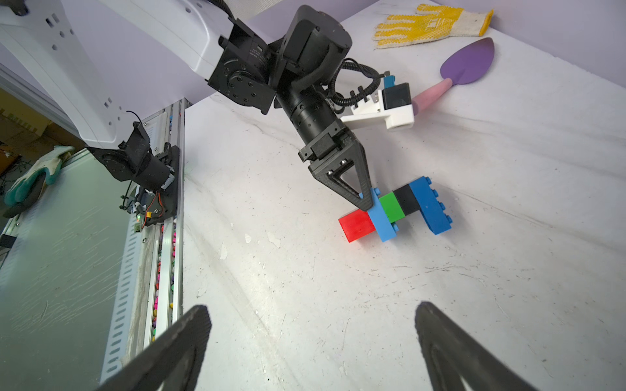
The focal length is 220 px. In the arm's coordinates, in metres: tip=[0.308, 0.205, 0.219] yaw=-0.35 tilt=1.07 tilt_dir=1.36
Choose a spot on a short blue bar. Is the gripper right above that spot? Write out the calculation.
Short blue bar: pixel (382, 220)
Going straight down, the gripper lands at: (353, 337)
Gap right in the image ≈ 0.051 m
Gap up in the image ≈ 0.113 m
Image right, in the arm's axes = (cos(yaw), sin(yaw)) = (cos(-0.35), sin(-0.35)) = (0.939, -0.343)
Image up, in the arm's axes = (-sin(yaw), cos(yaw)) = (0.343, 0.939)
Move = gap right × image right + gap up × image up = 0.051 × (0.939, -0.343) + 0.113 × (0.343, 0.939) = (0.087, 0.089) m
New position = tip + move = (0.308, 0.205) + (0.087, 0.089) = (0.395, 0.294) m
Distance to move = √(0.087² + 0.089²) = 0.124 m
Lined up (within 0.02 m)? 0.124 ≥ 0.02, so no
